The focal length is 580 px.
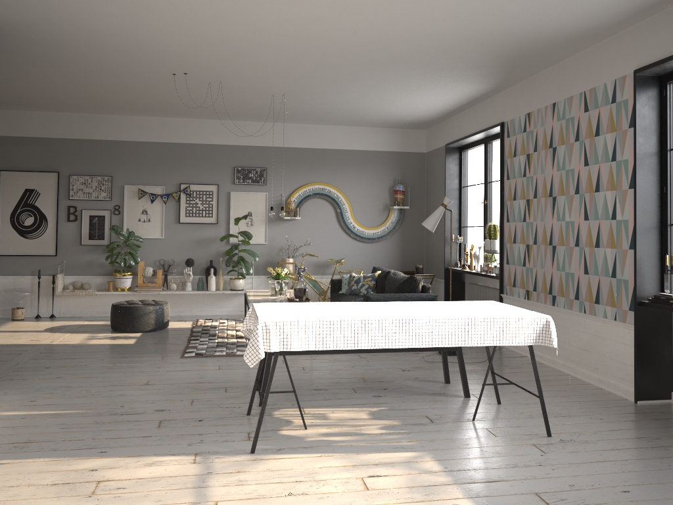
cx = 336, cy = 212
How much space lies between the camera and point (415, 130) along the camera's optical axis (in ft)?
31.4

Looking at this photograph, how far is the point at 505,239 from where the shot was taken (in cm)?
679

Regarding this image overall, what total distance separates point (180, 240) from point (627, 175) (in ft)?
20.7

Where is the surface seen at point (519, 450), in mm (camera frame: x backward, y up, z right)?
(-3511, -1436, 1105)

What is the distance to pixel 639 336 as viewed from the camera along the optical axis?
455 cm

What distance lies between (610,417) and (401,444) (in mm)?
1668

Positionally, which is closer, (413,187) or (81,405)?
(81,405)

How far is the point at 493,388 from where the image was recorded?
4890 mm

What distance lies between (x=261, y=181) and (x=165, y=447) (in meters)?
5.91

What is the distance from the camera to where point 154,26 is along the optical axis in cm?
487

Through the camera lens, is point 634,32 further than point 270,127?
No

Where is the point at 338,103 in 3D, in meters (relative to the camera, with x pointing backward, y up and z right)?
(-7.71, 1.45, 0.02)

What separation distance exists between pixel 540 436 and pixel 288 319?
1828 millimetres

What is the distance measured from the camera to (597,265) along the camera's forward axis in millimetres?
5092

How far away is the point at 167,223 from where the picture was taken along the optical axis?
8821 mm

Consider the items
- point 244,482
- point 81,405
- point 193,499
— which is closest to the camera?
point 193,499

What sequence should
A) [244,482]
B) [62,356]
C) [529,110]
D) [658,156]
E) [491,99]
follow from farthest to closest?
1. [491,99]
2. [529,110]
3. [62,356]
4. [658,156]
5. [244,482]

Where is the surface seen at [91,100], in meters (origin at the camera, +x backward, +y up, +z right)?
(-7.76, 1.49, -3.28)

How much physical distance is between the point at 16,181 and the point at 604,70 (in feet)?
25.5

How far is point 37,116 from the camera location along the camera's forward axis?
8.53 metres

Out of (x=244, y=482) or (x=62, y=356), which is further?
(x=62, y=356)

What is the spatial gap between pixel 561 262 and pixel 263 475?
12.2 feet

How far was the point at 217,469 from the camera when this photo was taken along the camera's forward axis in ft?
10.4
